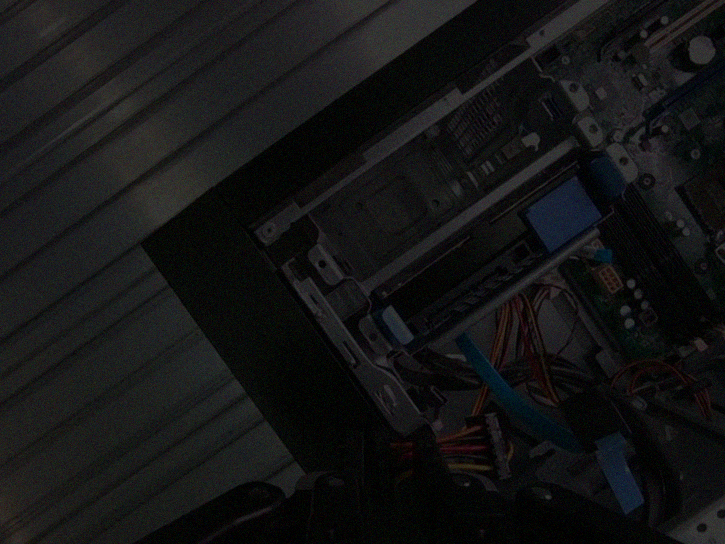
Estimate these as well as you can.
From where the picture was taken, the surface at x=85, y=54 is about 13 in away.
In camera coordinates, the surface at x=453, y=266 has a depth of 7 in.
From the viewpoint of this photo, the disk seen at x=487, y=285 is 7 in away.
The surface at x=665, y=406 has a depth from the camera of 11 in.
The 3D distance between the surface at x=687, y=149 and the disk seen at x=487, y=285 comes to 10 in.
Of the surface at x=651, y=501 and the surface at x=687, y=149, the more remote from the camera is the surface at x=687, y=149.
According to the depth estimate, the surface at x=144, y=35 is 13 in from the camera.
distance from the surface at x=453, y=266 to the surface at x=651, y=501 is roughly 6 in
